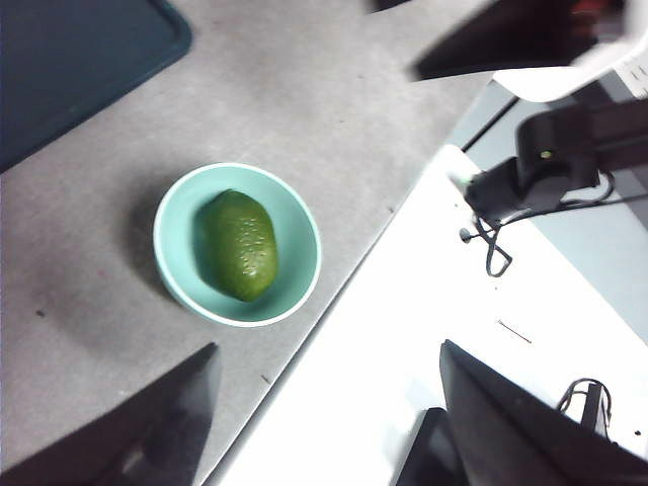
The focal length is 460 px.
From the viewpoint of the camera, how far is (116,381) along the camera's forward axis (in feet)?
1.000

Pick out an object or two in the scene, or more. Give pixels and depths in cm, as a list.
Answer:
- avocado (236, 245): 32.6 cm
- bowl (165, 218): 31.6 cm

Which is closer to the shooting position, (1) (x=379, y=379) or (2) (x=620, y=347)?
(1) (x=379, y=379)

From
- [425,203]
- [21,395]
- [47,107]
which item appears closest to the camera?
[21,395]

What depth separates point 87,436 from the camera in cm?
7.8

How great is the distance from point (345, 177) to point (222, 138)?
0.427ft

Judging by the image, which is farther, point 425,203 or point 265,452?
point 425,203

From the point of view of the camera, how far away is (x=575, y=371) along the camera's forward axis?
0.558 meters

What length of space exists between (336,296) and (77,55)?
0.288m

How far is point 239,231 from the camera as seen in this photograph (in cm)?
32.9

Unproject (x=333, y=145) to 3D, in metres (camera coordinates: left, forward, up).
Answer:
(-0.002, 0.476, 0.102)

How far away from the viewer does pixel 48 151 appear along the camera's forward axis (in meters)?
0.329

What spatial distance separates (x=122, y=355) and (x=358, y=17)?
1.542ft

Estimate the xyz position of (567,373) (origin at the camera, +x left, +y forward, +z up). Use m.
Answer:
(-0.280, 0.549, -0.154)

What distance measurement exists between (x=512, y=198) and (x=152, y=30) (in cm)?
38.4

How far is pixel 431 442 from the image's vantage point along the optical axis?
40.8cm

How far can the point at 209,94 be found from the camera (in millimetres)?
416

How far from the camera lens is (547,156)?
1.384 ft
